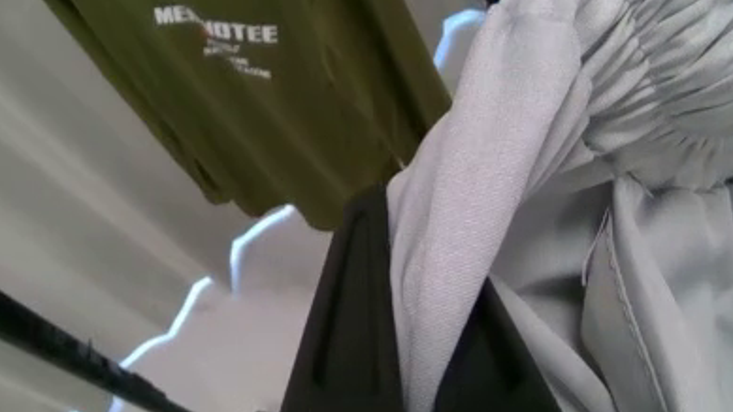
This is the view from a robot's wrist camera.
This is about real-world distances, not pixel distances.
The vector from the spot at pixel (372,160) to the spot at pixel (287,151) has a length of 0.100 m.
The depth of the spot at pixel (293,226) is 1.529 m.
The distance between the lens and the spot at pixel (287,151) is 0.709 m.
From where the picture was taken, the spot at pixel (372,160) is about 0.693 m away.
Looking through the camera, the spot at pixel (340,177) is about 0.721 m away.
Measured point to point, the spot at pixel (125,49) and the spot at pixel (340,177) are 0.272 m apart.
